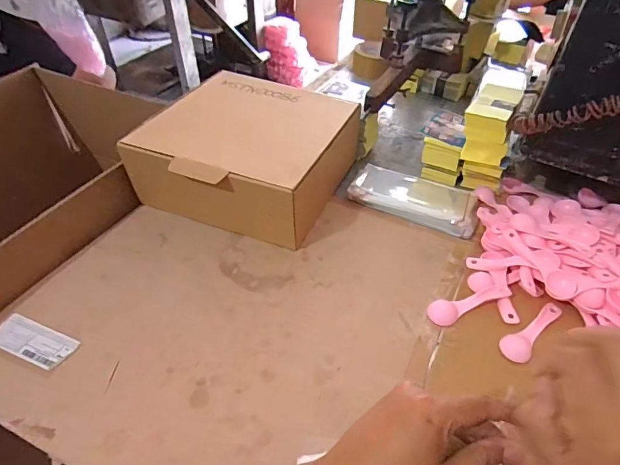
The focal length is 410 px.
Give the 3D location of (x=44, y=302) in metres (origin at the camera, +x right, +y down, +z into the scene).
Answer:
(-0.315, 0.085, 0.524)

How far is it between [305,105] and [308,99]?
1.1 cm

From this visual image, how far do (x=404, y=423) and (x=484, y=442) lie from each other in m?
0.068

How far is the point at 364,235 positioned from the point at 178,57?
2.160 meters

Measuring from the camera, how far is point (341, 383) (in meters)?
0.425

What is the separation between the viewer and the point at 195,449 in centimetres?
38.2

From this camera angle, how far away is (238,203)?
0.692m

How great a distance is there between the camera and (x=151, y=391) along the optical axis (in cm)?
42.5

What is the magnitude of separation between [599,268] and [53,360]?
630 mm

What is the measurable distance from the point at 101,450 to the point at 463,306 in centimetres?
41.0

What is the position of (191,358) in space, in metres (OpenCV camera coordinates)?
(-0.127, 0.137, 0.453)

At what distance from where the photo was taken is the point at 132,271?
1.781 ft

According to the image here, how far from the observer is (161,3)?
2325 mm

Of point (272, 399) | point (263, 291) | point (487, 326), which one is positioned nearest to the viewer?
point (272, 399)

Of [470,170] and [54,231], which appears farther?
[470,170]

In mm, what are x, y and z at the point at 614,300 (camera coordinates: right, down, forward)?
(363, 80, 455)

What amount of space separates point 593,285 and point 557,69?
0.264 m

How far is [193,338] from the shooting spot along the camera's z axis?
47.1cm

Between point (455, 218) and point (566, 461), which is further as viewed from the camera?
point (455, 218)

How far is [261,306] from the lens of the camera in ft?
1.656

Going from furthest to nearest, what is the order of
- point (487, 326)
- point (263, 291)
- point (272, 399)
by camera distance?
1. point (263, 291)
2. point (487, 326)
3. point (272, 399)

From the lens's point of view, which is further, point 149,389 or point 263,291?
point 263,291

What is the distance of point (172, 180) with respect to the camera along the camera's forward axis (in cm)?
63.9
